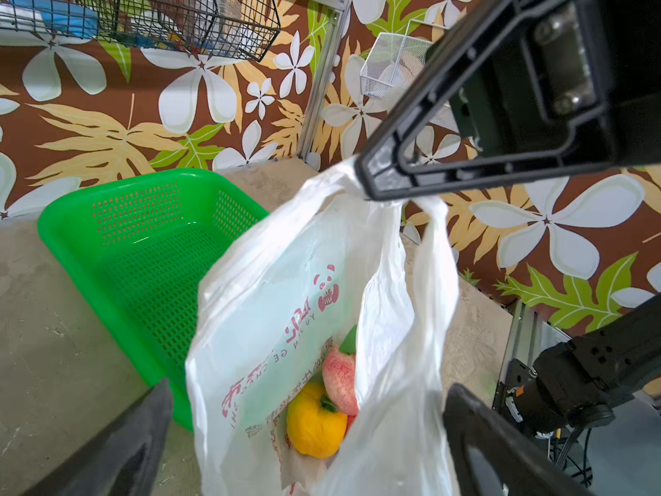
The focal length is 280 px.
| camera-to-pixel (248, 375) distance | 20 centimetres |
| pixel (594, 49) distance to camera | 8 centimetres |
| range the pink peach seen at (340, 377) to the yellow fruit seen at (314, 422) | 6 centimetres |
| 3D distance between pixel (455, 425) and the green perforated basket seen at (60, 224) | 46 centimetres |
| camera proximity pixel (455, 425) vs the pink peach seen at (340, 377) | pixel (455, 425) |
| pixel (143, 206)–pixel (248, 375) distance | 37 centimetres |
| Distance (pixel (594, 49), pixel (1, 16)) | 42 centimetres |
